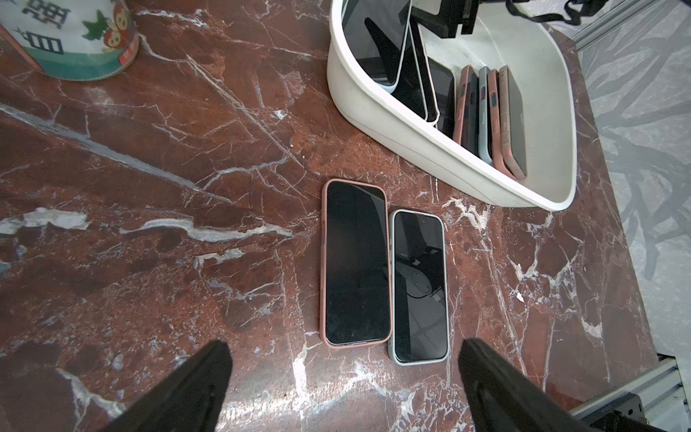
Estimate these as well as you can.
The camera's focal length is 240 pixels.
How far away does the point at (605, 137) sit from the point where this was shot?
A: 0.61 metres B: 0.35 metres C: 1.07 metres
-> A
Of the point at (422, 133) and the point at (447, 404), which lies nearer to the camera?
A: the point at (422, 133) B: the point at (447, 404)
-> A
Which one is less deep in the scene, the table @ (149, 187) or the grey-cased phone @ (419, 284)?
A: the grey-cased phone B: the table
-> B
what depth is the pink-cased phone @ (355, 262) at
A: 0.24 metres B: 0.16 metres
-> A
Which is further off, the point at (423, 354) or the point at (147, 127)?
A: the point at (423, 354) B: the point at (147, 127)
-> A
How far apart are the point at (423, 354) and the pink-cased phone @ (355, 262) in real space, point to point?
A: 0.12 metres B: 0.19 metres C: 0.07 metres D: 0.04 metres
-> A
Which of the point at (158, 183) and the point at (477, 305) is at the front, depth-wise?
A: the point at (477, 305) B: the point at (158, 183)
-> B
